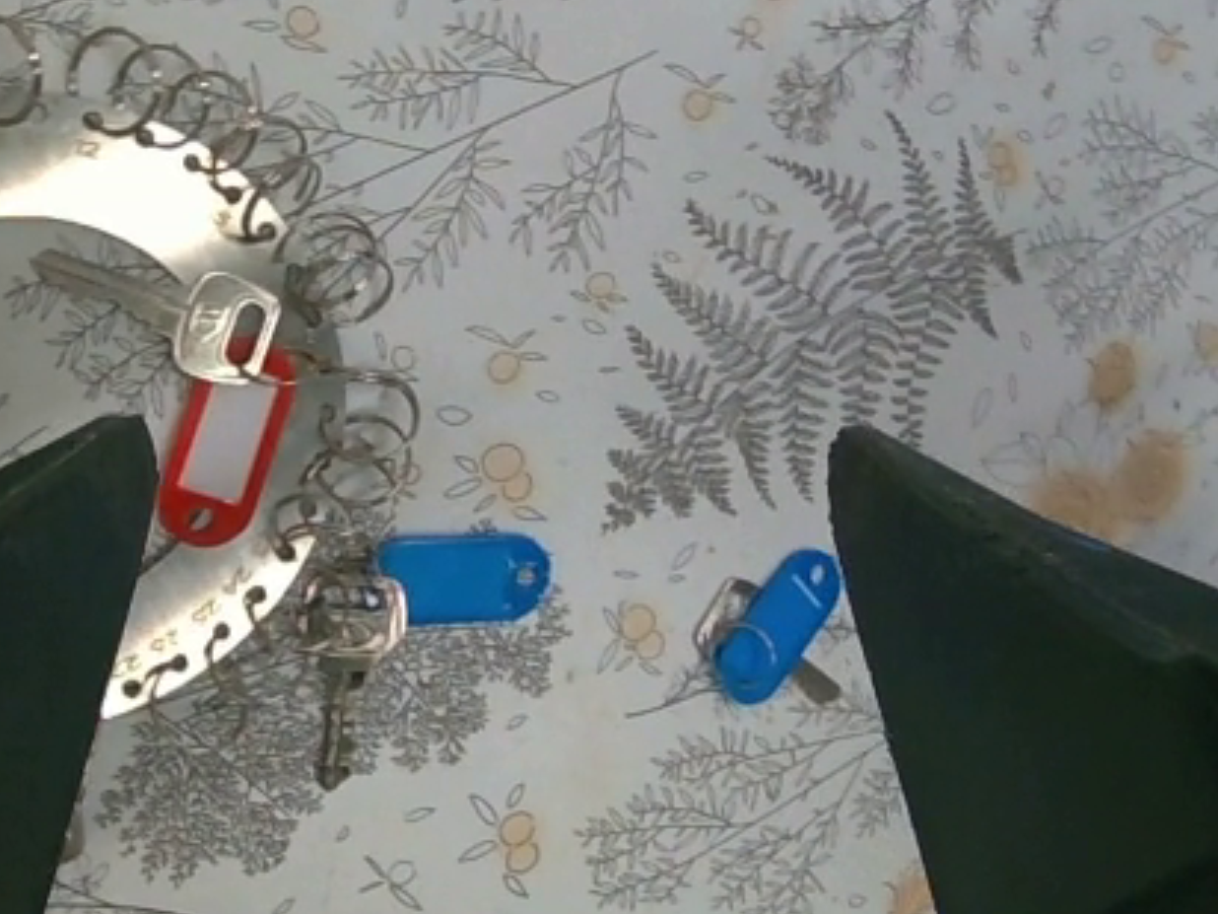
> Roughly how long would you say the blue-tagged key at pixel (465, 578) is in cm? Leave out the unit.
4.0
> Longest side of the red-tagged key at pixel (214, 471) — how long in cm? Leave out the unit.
3.9
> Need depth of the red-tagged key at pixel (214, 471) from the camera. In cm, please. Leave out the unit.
26.4
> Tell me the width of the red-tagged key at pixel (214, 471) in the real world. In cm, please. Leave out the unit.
2.2
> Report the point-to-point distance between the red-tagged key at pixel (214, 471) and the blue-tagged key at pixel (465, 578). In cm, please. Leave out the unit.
6.8
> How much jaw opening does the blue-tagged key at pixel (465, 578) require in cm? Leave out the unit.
2.2
